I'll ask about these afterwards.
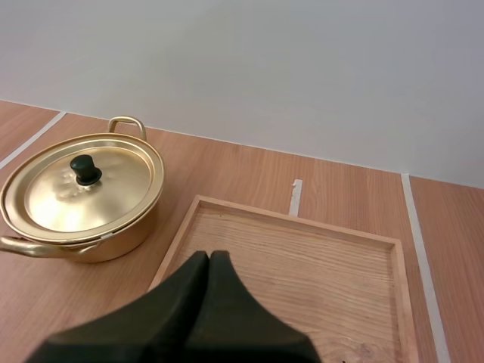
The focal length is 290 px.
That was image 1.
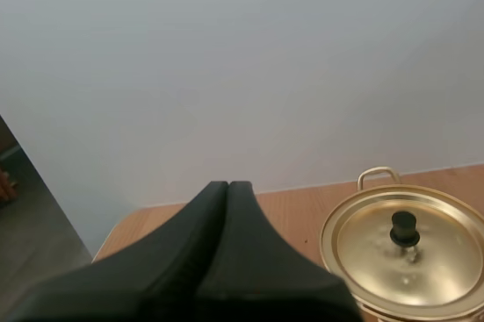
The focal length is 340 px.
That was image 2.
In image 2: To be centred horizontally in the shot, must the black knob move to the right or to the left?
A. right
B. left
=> B
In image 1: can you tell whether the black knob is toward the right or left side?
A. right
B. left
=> B
